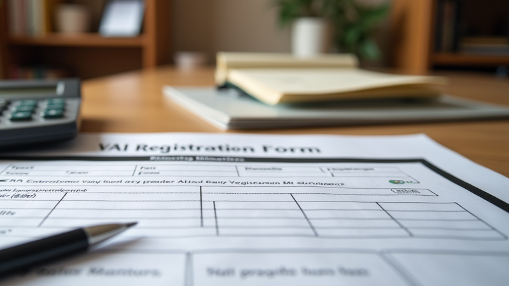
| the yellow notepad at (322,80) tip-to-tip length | 17.9 centimetres |
